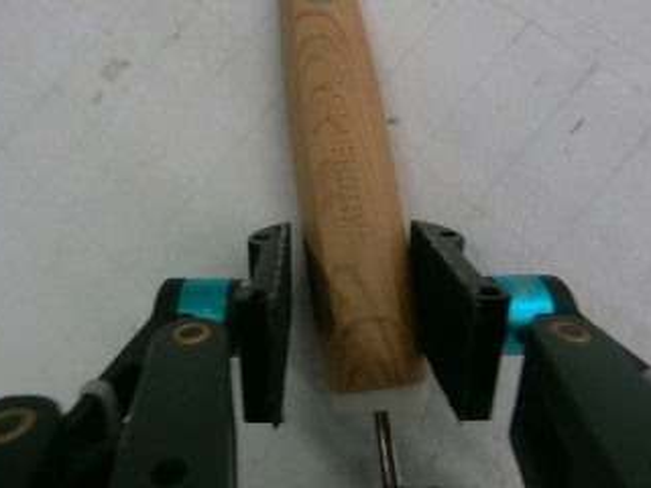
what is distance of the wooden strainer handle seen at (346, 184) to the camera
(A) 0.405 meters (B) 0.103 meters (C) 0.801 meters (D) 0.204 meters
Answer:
B
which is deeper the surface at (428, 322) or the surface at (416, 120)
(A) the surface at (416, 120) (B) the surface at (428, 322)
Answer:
A
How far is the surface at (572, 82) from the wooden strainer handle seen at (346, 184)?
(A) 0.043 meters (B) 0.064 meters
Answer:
B
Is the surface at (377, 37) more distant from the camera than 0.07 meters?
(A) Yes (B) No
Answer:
A
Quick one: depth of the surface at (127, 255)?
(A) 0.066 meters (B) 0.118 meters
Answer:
B
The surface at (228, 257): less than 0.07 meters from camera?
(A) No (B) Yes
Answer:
A
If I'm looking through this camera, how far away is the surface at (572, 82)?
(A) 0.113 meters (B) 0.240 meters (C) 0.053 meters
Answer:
A
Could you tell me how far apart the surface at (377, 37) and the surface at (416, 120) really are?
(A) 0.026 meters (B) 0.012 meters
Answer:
A
